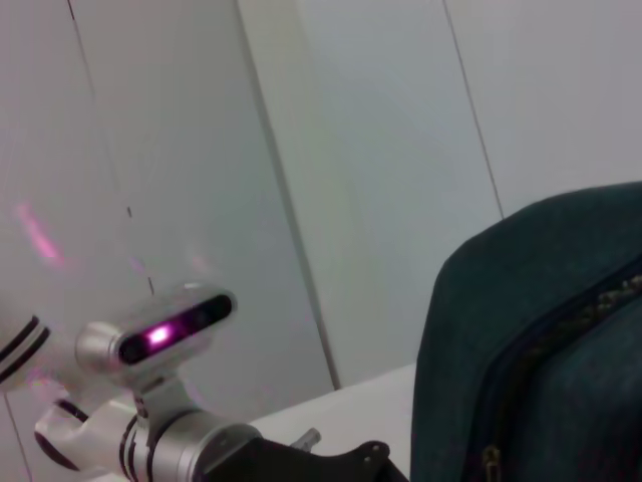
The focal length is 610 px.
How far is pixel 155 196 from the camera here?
4.216ft

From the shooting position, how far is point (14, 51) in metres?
1.23

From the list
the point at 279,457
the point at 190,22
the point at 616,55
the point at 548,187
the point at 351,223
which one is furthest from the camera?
the point at 190,22

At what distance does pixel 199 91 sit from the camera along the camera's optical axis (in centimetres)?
132.2

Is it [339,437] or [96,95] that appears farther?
[96,95]

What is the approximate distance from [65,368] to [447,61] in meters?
0.51

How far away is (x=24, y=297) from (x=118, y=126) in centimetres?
39.2

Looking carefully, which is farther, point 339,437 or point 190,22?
point 190,22

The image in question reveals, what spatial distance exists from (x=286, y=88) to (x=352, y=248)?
34.6cm

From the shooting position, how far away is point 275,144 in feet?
4.36

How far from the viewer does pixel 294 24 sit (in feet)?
3.50

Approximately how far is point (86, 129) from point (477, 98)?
88.4 cm

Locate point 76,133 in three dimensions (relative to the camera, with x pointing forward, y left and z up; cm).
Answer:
(124.7, 51.2, 22.5)

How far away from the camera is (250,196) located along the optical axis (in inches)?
52.85

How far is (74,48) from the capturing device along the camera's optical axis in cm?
125.8

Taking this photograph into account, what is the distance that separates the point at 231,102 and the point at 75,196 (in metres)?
0.38

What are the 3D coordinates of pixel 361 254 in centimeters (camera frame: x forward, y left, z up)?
(106.7, -5.9, -1.9)

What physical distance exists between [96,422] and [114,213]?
2.923 feet

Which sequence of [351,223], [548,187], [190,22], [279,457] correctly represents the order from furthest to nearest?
1. [190,22]
2. [351,223]
3. [548,187]
4. [279,457]

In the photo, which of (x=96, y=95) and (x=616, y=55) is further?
(x=96, y=95)

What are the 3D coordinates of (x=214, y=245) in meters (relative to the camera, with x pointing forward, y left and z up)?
(1.316, 0.247, -0.004)

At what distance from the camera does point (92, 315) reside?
1.24m

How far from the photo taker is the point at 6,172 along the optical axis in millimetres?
1204
